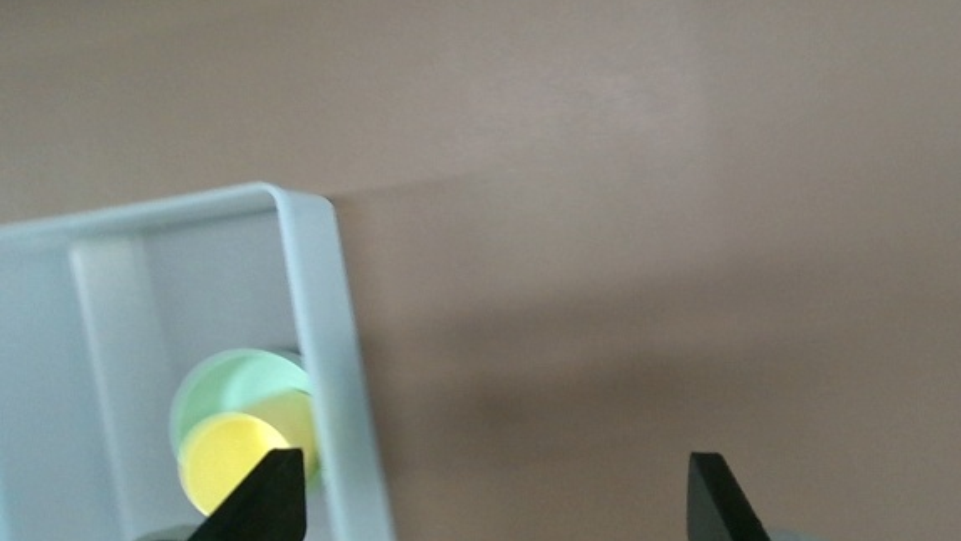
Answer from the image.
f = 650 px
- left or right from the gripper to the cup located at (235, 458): Left
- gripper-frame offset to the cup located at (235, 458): 7.5 inches left, then 4.7 inches down, then 9.8 inches forward
